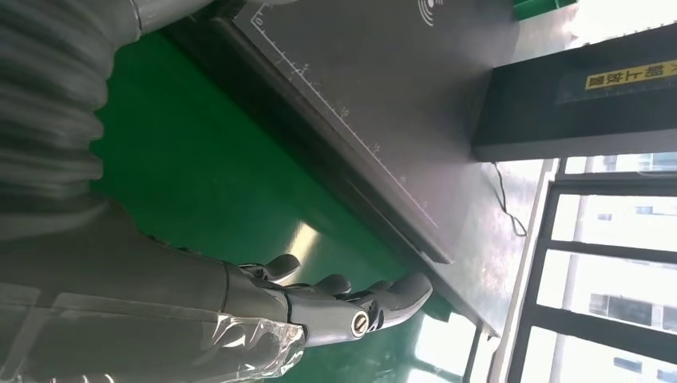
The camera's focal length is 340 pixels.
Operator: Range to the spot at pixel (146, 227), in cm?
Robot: 27.3
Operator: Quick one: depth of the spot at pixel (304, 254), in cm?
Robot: 38.8
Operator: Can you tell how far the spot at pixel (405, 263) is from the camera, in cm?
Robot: 50.6
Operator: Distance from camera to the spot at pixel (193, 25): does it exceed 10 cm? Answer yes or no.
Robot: yes
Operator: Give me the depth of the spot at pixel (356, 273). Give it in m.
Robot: 0.445
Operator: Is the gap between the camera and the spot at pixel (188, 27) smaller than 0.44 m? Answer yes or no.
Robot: yes
